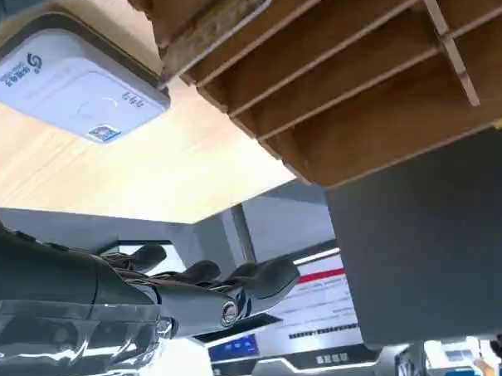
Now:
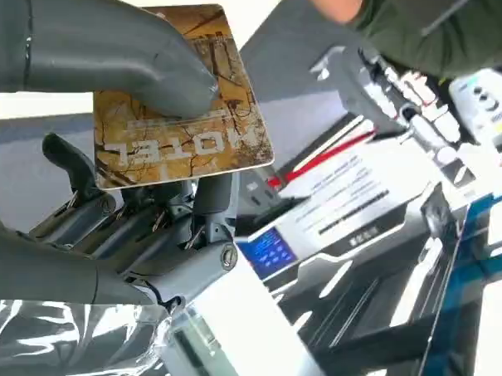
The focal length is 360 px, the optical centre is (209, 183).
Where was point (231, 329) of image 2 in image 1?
out of view
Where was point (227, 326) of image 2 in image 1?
out of view
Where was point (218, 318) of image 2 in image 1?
out of view
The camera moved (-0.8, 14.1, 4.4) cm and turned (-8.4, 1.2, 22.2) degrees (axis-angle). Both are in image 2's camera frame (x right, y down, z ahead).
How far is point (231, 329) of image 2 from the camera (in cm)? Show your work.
Same point in image 1: out of view, so can't triangulate
Depth by eye ≈ 340.1 cm
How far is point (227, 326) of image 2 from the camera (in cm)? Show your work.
Same point in image 1: out of view, so can't triangulate
Depth by eye ≈ 339.8 cm
